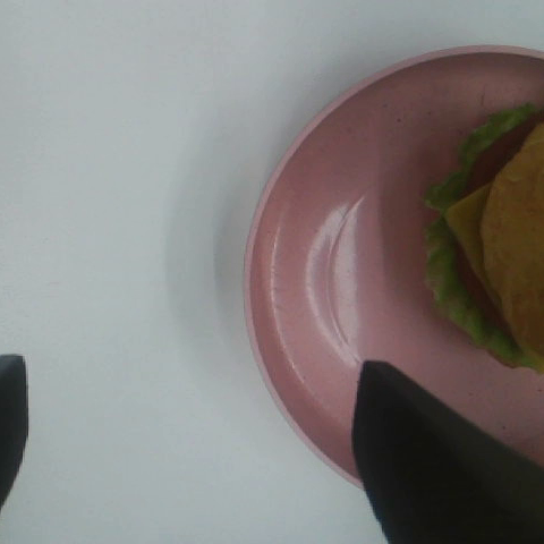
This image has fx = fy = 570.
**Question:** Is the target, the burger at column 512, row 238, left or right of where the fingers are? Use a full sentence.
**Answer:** To grasp the burger at column 512, row 238, the jaws have to slide right.

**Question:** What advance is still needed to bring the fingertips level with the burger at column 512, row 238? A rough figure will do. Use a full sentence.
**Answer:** In the pointing direction, the distance still to close between the jaws and the burger at column 512, row 238 is 0.08 m.

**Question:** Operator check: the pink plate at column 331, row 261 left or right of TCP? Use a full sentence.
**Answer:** To reach the pink plate at column 331, row 261, the hand has to go right.

